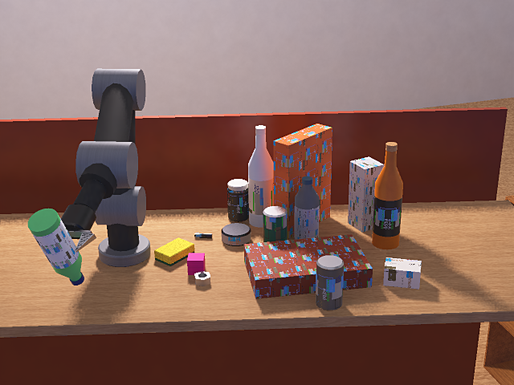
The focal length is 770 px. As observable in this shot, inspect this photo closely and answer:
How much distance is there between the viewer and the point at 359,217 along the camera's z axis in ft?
7.350

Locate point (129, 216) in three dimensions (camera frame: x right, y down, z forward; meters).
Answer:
(-0.336, 0.065, 2.030)

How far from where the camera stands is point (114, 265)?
2.076 meters

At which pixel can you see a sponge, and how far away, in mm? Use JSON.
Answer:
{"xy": [173, 252], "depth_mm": 2091}

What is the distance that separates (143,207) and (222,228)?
24.7cm

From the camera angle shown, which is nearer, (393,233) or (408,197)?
(393,233)

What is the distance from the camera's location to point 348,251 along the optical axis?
6.655ft

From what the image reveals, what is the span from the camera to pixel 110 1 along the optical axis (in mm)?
5163

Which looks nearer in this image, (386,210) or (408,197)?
(386,210)

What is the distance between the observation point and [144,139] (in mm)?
2457

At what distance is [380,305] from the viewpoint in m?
1.889

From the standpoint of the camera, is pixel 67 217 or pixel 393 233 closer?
pixel 67 217

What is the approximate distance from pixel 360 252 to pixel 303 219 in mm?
200

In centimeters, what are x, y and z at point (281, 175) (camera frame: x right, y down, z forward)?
(6.8, -4.8, 215.2)

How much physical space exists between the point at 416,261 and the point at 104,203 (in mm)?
826

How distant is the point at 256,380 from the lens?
2.864 meters

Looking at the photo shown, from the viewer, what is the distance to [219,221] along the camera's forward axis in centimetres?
232.3

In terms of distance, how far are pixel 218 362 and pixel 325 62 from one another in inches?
136.07

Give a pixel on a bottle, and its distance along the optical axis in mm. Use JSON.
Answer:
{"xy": [307, 211], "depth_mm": 2123}
